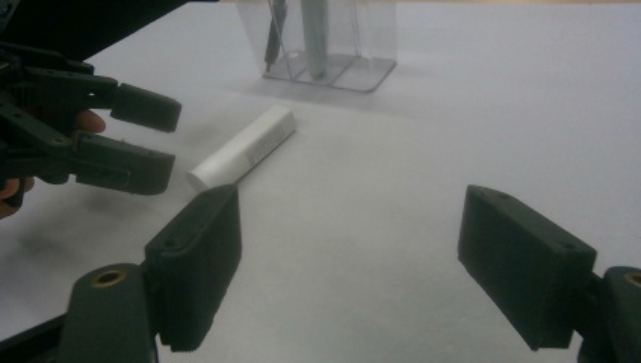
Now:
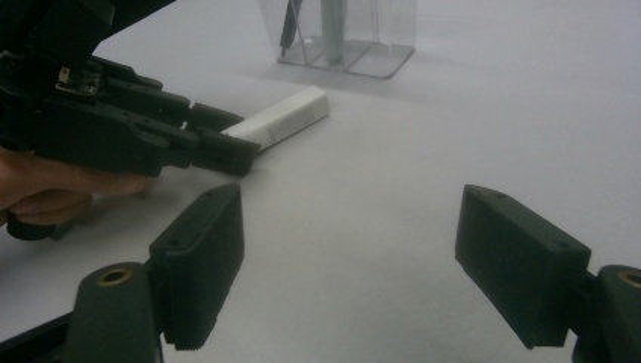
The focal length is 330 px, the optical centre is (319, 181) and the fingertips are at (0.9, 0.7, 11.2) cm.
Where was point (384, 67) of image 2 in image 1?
[367, 81]
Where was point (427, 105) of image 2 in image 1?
[409, 117]
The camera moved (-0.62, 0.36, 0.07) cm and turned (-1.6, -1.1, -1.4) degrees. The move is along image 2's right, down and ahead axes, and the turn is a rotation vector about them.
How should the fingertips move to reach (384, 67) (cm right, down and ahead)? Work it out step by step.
Match in image 1: (367, 81)
Lens distortion: small
Corrected for the turn = (367, 81) rotated by (1.6, 1.1, 1.4) degrees = (377, 72)
Parallax in x = 377 − 384 = -7 px, too small to triangulate
Depth by eye ≈ 26.8 cm
Right of the camera = (x − centre x) × depth / focal length = (384 − 319) × 26.8 / 330 = 5.3 cm
Down from the camera = (y − centre y) × depth / focal length = (67 − 181) × 26.8 / 330 = -9.3 cm
Offset = (right, down, depth) − fingertips = (5.3, -9.3, 26.8) − (0.9, 0.7, 11.2) = (4.4, -10.0, 15.6) cm
Between the fingers? no
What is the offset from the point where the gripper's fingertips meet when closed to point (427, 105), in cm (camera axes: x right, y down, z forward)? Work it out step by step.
Match in image 1: (409, 117)
Lens distortion: small
Corrected for the turn = (409, 117) rotated by (1.6, 1.1, 1.4) degrees = (418, 109)
Parallax in x = 418 − 427 = -9 px, too small to triangulate
Depth by eye ≈ 24.2 cm
Right of the camera = (x − centre x) × depth / focal length = (427 − 319) × 24.2 / 330 = 7.9 cm
Down from the camera = (y − centre y) × depth / focal length = (105 − 181) × 24.2 / 330 = -5.6 cm
Offset = (right, down, depth) − fingertips = (7.9, -5.6, 24.2) − (0.9, 0.7, 11.2) = (7.0, -6.3, 13.0) cm
Between the fingers? no
